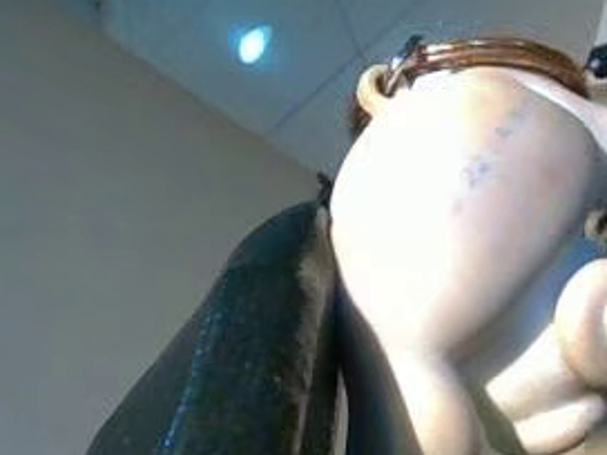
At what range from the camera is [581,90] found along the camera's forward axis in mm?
98

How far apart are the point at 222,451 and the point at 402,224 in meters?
0.030

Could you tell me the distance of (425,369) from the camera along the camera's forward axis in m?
0.081

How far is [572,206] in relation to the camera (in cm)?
8.7

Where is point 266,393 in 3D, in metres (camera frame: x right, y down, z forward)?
(-0.003, 0.012, 0.069)

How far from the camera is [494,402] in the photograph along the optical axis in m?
0.087

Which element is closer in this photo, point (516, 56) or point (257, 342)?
point (257, 342)

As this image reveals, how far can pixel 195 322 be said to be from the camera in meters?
0.078

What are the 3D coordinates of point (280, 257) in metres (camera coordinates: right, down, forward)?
(-0.002, 0.003, 0.084)

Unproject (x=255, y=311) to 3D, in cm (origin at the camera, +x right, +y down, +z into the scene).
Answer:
(-0.4, 0.7, 7.7)

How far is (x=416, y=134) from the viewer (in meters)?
0.089

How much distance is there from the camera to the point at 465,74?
9.1 centimetres

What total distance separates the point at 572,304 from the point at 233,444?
35mm

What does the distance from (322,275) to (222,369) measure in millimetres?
18

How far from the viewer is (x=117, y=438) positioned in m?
0.070

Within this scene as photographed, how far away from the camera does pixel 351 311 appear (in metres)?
0.086
